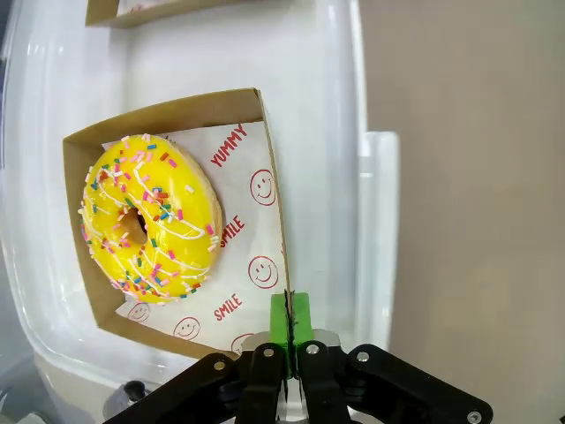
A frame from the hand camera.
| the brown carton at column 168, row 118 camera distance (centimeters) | 16.1 |
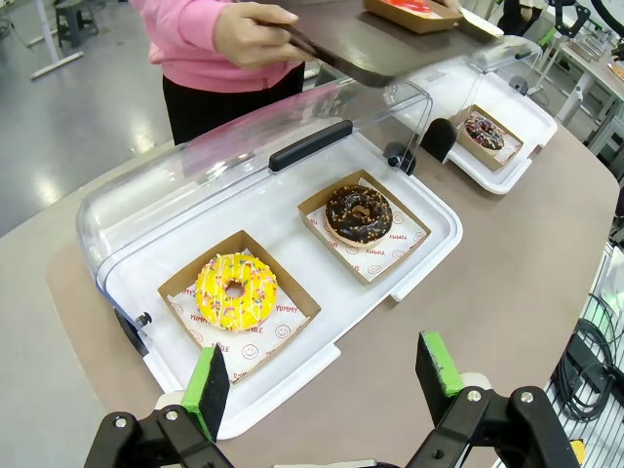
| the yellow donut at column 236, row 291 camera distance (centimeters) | 40.5 |
